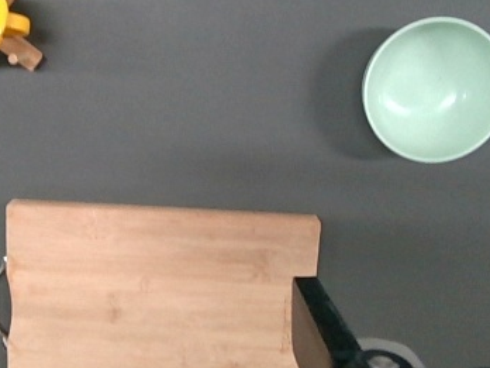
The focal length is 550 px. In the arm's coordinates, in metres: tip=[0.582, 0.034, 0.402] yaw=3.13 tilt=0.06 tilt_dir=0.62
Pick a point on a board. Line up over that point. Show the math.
Board: at (151, 312)
Going straight down, the gripper lands at: (177, 119)
Error right in the picture: about -0.031 m
Error up in the picture: about -0.207 m
Picture right, in the arm's axes = (cos(yaw), sin(yaw)) = (cos(3.13), sin(3.13)) = (-1.000, 0.012)
Picture up, in the arm's axes = (-sin(yaw), cos(yaw)) = (-0.012, -1.000)
Move = error right * picture right + error up * picture up = -0.031 * (-1.000, 0.012) + (-0.207) * (-0.012, -1.000) = (0.033, 0.207) m
Goal = tip + move = (0.582, 0.034) + (0.033, 0.207) = (0.615, 0.241) m
Length of the move = sqrt(0.033^2 + 0.207^2) = 0.210 m
Lined up before the move (within 0.02 m)? 0.210 >= 0.02, so no
